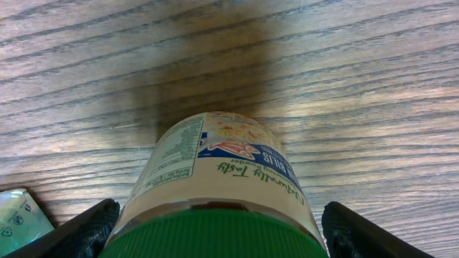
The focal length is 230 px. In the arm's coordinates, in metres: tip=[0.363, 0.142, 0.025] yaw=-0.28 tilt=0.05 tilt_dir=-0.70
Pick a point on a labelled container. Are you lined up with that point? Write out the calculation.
Labelled container: at (217, 205)
Where the gripper would land: (224, 168)
Gap right in the image: about -0.003 m
Gap up in the image: about 0.029 m (measured parallel to the ground, though from here the point appears below the landing spot)
Image right, in the arm's axes = (cos(yaw), sin(yaw)) = (cos(-0.28), sin(-0.28)) = (0.961, -0.276)
Image up, in the arm's axes = (-sin(yaw), cos(yaw)) = (0.276, 0.961)
Move = gap right * image right + gap up * image up = -0.003 * (0.961, -0.276) + 0.029 * (0.276, 0.961) = (0.005, 0.029) m
Goal = tip + move = (0.363, 0.142) + (0.005, 0.029) = (0.368, 0.171) m
Length of the move = sqrt(0.005^2 + 0.029^2) = 0.029 m
Lined up (within 0.02 m)? 0.029 >= 0.02, so no
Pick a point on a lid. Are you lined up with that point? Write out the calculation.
Lid: at (193, 233)
Where the gripper would land: (224, 168)
Gap right in the image: about -0.009 m
Gap up in the image: about 0.027 m (measured parallel to the ground, though from here the point appears below the landing spot)
Image right, in the arm's axes = (cos(yaw), sin(yaw)) = (cos(-0.28), sin(-0.28)) = (0.961, -0.276)
Image up, in the arm's axes = (-sin(yaw), cos(yaw)) = (0.276, 0.961)
Move = gap right * image right + gap up * image up = -0.009 * (0.961, -0.276) + 0.027 * (0.276, 0.961) = (-0.001, 0.028) m
Goal = tip + move = (0.363, 0.142) + (-0.001, 0.028) = (0.362, 0.170) m
Length of the move = sqrt((-0.001)^2 + 0.028^2) = 0.028 m
Lined up (within 0.02 m)? 0.028 >= 0.02, so no
